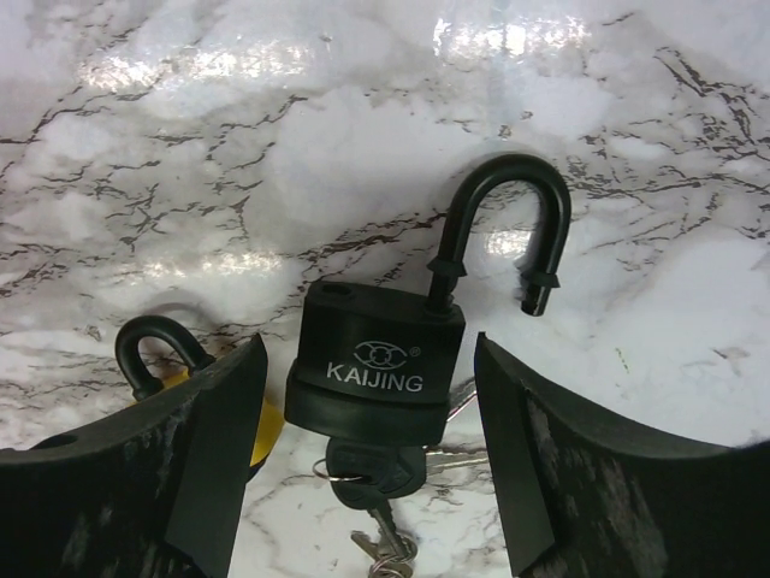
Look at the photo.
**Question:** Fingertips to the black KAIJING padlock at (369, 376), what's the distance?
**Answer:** 0.8cm

